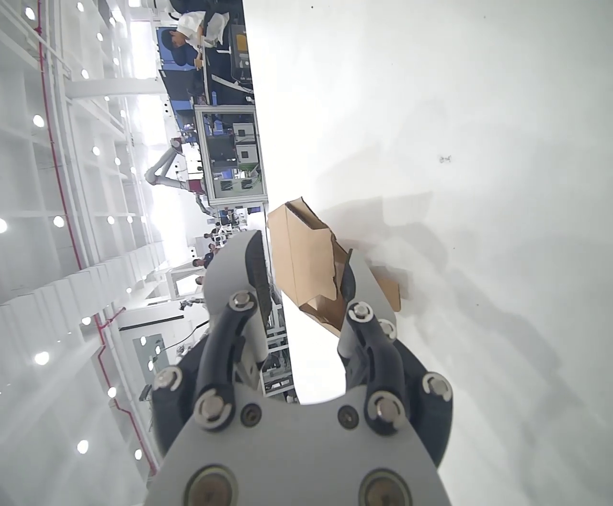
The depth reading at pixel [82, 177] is 502.4cm.
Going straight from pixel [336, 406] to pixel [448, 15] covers 15.2cm.
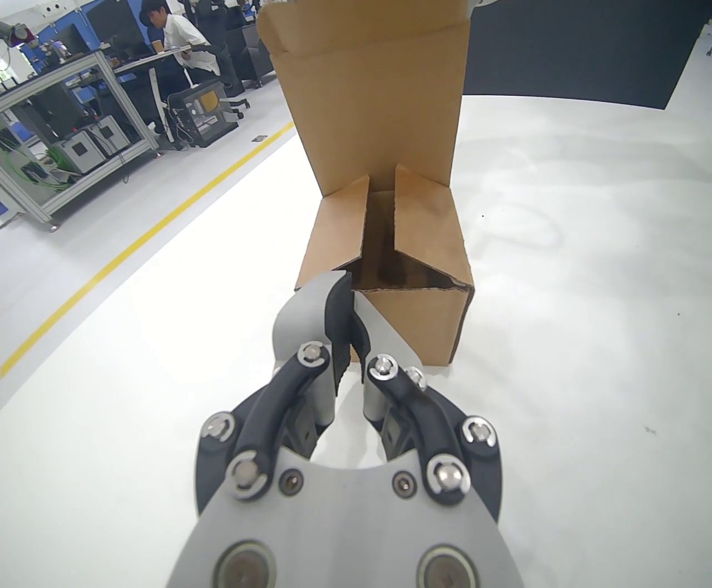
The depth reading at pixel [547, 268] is 20.8cm.
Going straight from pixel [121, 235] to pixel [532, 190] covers 221.9cm.
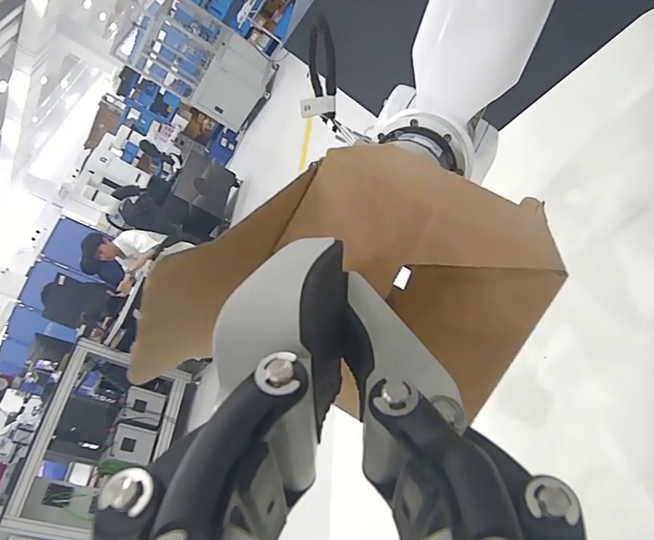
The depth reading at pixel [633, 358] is 34.2cm.
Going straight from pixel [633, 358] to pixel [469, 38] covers 28.3cm.
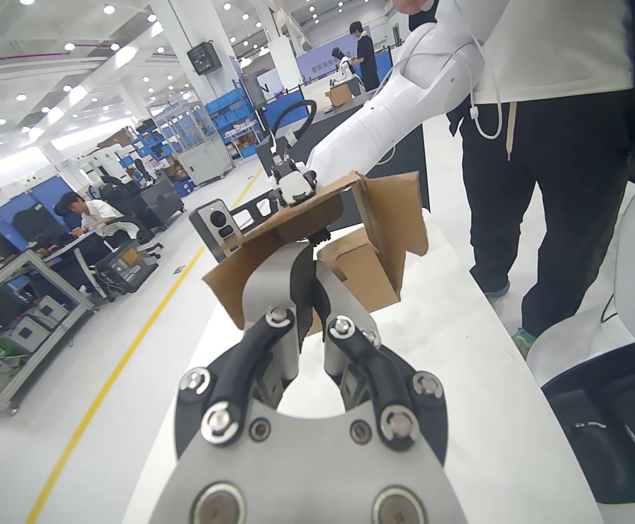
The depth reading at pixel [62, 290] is 228.9cm.
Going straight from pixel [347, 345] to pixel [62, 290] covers 340.0cm.
